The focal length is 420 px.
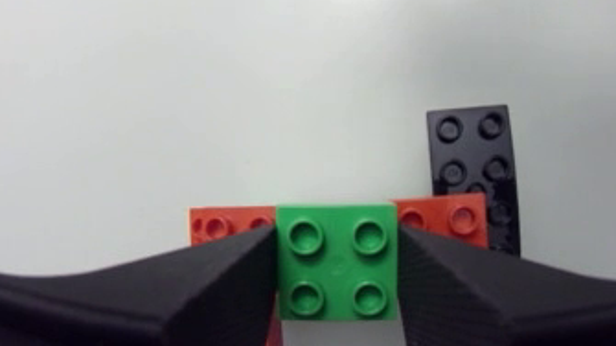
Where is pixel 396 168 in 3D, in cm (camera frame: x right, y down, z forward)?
(4.3, -0.2, 20.2)

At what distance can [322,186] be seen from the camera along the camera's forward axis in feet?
0.690

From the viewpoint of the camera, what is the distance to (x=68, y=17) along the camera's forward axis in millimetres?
263

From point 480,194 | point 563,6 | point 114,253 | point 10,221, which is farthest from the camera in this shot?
point 10,221

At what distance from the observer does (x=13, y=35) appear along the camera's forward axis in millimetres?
281

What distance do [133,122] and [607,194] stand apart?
272 mm

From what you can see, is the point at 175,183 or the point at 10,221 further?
the point at 10,221

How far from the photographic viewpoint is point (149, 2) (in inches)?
9.62

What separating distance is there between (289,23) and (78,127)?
15.9 cm

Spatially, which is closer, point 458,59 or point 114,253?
point 458,59

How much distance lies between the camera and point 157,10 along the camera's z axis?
0.795ft

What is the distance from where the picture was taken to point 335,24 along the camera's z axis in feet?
0.701

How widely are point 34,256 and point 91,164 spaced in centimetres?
9.3

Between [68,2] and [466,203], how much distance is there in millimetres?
306

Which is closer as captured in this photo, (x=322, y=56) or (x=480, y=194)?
(x=480, y=194)

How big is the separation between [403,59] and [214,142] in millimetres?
111

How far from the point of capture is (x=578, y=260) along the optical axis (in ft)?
0.581

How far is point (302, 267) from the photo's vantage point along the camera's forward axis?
0.389ft

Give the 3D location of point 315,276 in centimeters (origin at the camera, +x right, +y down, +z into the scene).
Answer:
(0.2, 3.0, 11.8)

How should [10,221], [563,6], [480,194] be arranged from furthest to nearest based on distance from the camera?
[10,221] > [563,6] > [480,194]

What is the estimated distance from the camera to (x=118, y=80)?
0.805 ft

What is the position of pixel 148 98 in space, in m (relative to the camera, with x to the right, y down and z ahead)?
(-0.098, -0.043, 0.239)

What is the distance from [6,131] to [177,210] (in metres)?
0.183
